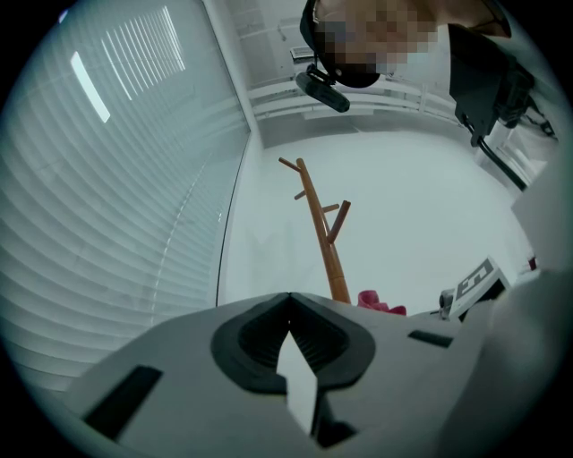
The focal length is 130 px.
Estimate depth: the pole at (320, 233). 0.295 m
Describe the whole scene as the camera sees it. A fisheye view looks up from a pale surface with a dark gripper in front, in a bright room with white walls. A wooden stand with pegs rises near the middle, and large blinds fill the left side. At the top right is a person with a blurred-out face, wearing dark headgear with a device attached.
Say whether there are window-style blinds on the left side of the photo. Yes, pale horizontal blinds cover the left side.
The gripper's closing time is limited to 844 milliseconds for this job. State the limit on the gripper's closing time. The closing time is limited to 844 milliseconds.
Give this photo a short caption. Fisheye gripper view of a wooden coat rack
